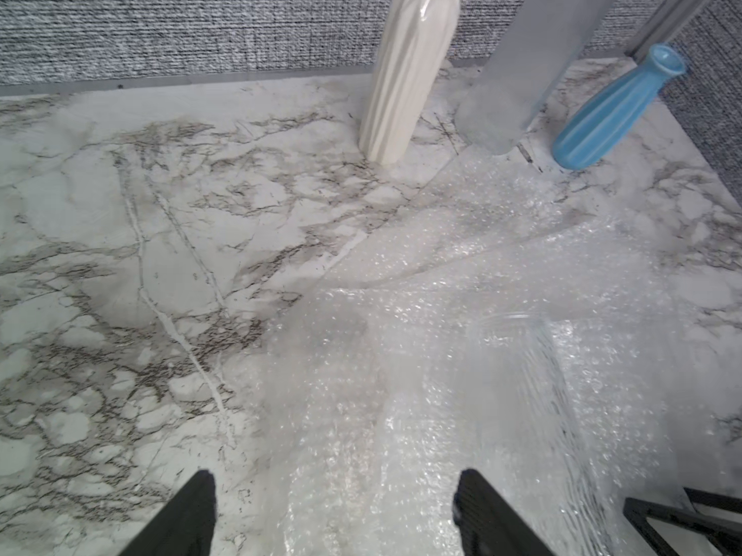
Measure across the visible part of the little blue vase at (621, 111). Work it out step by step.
Real size ≈ 4.8 cm
Endpoints: (601, 91), (633, 123)
Size in the image = √((633 - 601)² + (123 - 91)²) = 45 px
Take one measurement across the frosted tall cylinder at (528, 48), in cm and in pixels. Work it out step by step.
Real size ≈ 7.1 cm
Endpoints: (504, 33), (563, 72)
Size in the image = √((563 - 504)² + (72 - 33)²) = 71 px
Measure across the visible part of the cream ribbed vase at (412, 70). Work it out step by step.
Real size ≈ 5.4 cm
Endpoints: (377, 60), (435, 77)
Size in the image = √((435 - 377)² + (77 - 60)²) = 60 px
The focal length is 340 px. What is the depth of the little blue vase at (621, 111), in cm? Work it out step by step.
Depth = focal length × real size / size in the image = 340 × 4.8 / 45 = 36.3 cm
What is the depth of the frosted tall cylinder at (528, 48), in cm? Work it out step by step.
Depth = focal length × real size / size in the image = 340 × 7.1 / 71 = 34.0 cm
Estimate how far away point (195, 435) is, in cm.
26.8
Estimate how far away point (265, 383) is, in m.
0.289
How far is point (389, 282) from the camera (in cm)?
33.9
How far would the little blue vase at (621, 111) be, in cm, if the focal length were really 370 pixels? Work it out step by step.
Depth = focal length × real size / size in the image = 370 × 4.8 / 45 = 39.5 cm
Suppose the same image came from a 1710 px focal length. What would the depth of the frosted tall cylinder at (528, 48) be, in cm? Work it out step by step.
Depth = focal length × real size / size in the image = 1710 × 7.1 / 71 = 171.0 cm
